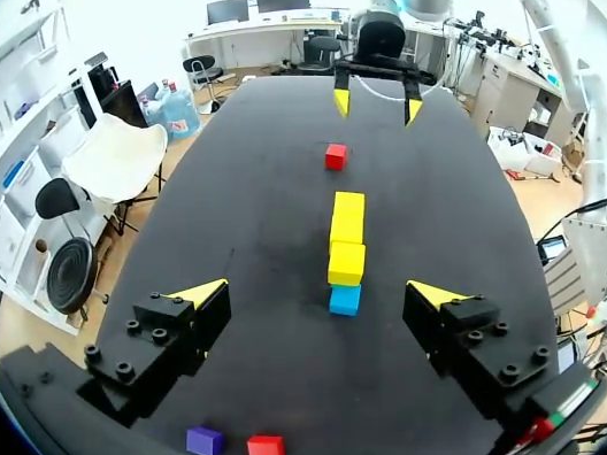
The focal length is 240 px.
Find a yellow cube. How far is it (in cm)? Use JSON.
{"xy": [346, 264], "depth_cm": 20.5}
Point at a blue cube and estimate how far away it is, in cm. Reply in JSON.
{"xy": [344, 299], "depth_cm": 23.8}
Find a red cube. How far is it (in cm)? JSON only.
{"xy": [336, 155], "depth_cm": 39.5}
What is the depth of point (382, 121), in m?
0.524
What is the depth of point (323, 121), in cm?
52.2
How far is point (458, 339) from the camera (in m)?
0.056
